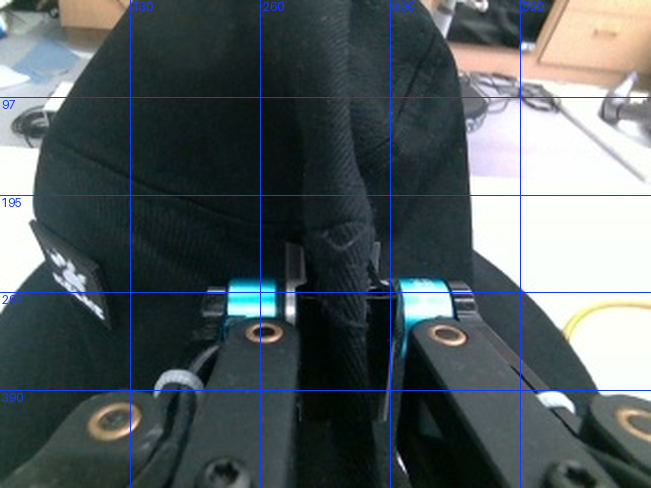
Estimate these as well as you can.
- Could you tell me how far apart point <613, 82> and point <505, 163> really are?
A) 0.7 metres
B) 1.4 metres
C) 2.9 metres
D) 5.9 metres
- B
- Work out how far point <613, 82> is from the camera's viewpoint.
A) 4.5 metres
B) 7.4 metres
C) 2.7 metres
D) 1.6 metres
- C
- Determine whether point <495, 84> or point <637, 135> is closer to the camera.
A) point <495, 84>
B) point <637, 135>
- B
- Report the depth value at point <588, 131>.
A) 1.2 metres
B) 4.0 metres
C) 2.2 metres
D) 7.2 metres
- C
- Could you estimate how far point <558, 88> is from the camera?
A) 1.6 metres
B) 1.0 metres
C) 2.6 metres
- C
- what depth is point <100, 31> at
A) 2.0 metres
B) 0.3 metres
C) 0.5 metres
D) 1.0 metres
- A
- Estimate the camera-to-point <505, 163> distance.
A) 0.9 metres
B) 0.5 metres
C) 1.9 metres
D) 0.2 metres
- C
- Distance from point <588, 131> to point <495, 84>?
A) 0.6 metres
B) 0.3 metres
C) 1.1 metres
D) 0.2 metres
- A
